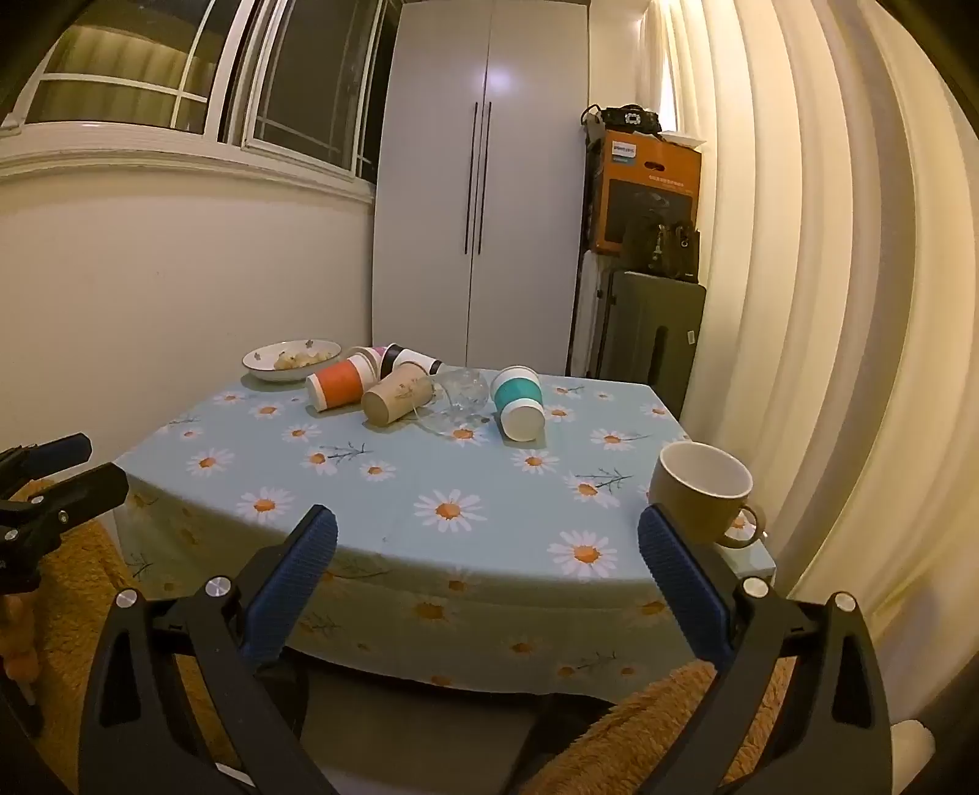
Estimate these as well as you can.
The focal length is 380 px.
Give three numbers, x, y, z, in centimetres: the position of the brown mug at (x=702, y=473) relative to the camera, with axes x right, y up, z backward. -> (22.4, -6.9, -33.7)
